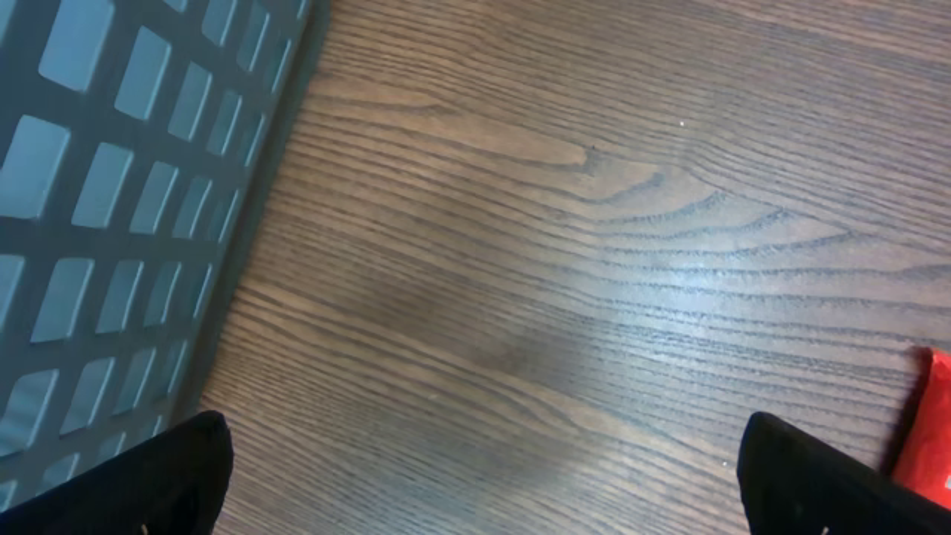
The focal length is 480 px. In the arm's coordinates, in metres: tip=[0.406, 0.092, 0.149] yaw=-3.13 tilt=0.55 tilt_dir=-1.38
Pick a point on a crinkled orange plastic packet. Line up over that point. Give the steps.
Crinkled orange plastic packet: pixel (923, 470)
Going straight down, the gripper lands at: (508, 358)
Gap right in the image ≈ 0.184 m
Gap up in the image ≈ -0.044 m
Image right, in the arm's axes = (cos(yaw), sin(yaw)) = (cos(-3.13), sin(-3.13)) = (-1.000, -0.012)
Image up, in the arm's axes = (-sin(yaw), cos(yaw)) = (0.012, -1.000)
Move = gap right × image right + gap up × image up = 0.184 × (-1.000, -0.012) + (-0.044) × (0.012, -1.000) = (-0.185, 0.042) m
New position = tip + move = (0.406, 0.092) + (-0.185, 0.042) = (0.221, 0.134) m
Distance to move = √((-0.185)² + 0.042²) = 0.190 m
Lined up already (within 0.02 m)? 0.190 ≥ 0.02, so no
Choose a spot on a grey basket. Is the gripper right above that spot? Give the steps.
Grey basket: pixel (153, 89)
Going straight down, the gripper lands at: (508, 358)
Gap right in the image ≈ -0.108 m
Gap up in the image ≈ 0.094 m
Image right, in the arm's axes = (cos(yaw), sin(yaw)) = (cos(-3.13), sin(-3.13)) = (-1.000, -0.012)
Image up, in the arm's axes = (-sin(yaw), cos(yaw)) = (0.012, -1.000)
Move = gap right × image right + gap up × image up = -0.108 × (-1.000, -0.012) + 0.094 × (0.012, -1.000) = (0.109, -0.093) m
New position = tip + move = (0.406, 0.092) + (0.109, -0.093) = (0.515, -0.001) m
Distance to move = √(0.109² + (-0.093)²) = 0.143 m
Lined up (within 0.02 m)? 0.143 ≥ 0.02, so no
